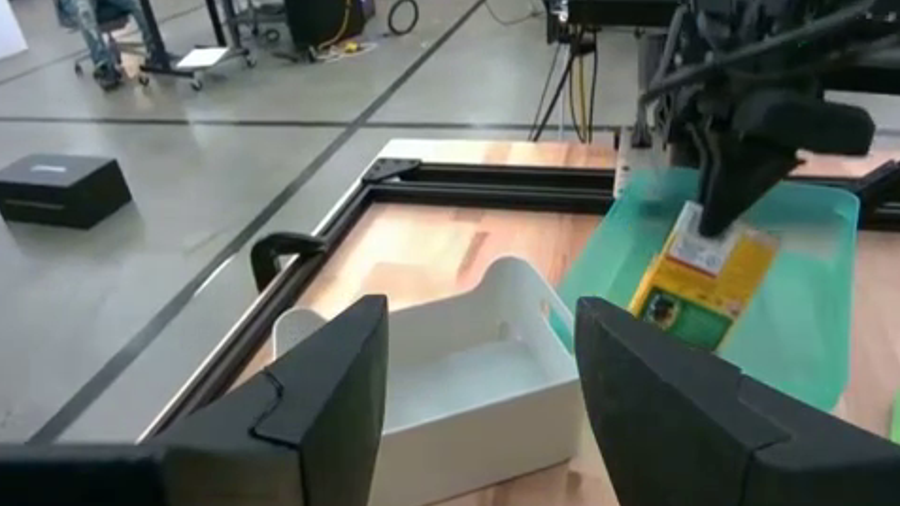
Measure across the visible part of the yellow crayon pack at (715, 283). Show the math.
Real span ≈ 6.5 cm
Opposite edges: (658, 254), (749, 300)
Span in the image = √((749 − 658)² + (300 − 254)²) = 102 px
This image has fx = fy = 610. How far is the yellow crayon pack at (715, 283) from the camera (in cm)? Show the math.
Depth = focal length × real span / span in the image = 610 × 6.5 / 102 = 38.9 cm
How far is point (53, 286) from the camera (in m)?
2.11
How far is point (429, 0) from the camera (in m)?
4.99
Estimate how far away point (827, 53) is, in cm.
33.8
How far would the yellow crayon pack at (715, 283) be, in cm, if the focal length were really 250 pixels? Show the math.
Depth = focal length × real span / span in the image = 250 × 6.5 / 102 = 15.9 cm
